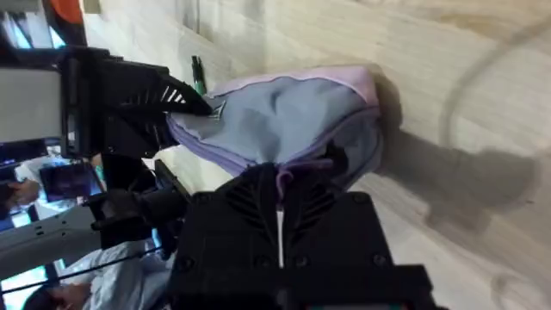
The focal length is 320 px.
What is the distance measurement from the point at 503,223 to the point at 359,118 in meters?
0.107

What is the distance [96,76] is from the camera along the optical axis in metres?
0.286

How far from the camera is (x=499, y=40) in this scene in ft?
0.549

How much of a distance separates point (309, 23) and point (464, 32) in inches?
4.75

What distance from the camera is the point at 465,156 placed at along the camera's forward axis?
196 mm

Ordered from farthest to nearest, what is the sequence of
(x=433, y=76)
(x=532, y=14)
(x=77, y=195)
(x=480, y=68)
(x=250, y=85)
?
(x=77, y=195) → (x=250, y=85) → (x=433, y=76) → (x=480, y=68) → (x=532, y=14)

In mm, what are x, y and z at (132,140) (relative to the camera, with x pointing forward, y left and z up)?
(305, 142, 10)

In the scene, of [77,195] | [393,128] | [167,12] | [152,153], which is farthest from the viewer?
[77,195]

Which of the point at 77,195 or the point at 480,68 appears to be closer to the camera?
the point at 480,68

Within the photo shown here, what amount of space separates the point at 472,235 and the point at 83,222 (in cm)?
49.4

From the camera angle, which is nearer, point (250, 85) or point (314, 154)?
point (314, 154)

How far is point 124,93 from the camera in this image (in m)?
0.292

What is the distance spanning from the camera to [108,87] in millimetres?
290

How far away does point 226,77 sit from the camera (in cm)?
37.5

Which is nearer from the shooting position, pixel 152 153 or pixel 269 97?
pixel 269 97

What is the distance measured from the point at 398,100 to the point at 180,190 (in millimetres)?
453

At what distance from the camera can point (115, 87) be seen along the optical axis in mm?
290

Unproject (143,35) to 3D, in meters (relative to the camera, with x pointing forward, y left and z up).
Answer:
(0.535, 0.231, 0.196)

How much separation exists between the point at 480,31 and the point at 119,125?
0.966 ft

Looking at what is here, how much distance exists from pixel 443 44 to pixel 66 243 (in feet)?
1.689

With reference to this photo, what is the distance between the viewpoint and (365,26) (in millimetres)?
224

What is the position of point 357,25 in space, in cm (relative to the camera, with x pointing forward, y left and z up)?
(22.8, -5.7, 9.1)

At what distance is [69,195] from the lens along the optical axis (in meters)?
1.919
